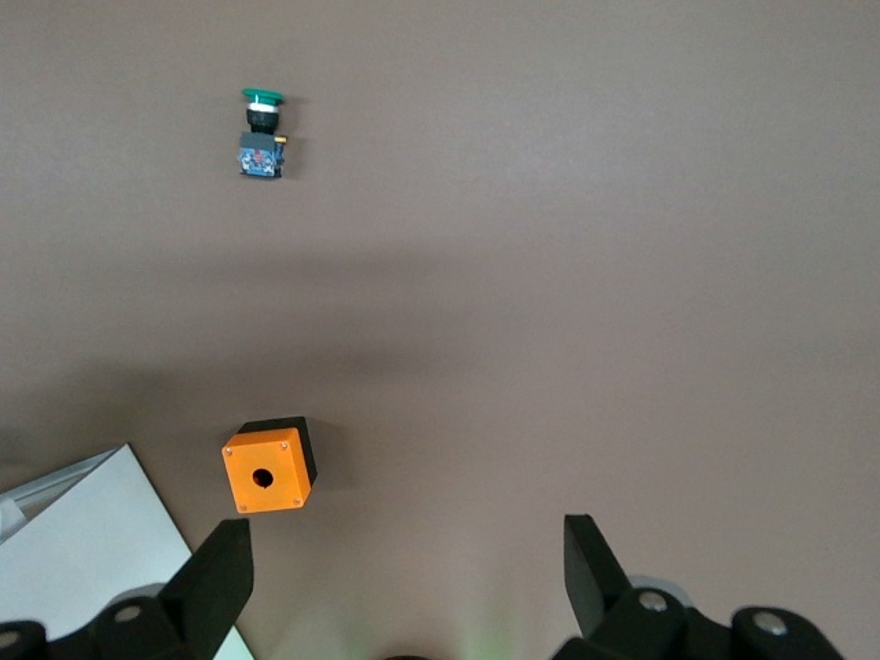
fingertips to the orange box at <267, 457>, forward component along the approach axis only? About 37.8 cm.
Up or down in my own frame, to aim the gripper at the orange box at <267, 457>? Down.
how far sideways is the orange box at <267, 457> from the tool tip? Left 16.8 cm.
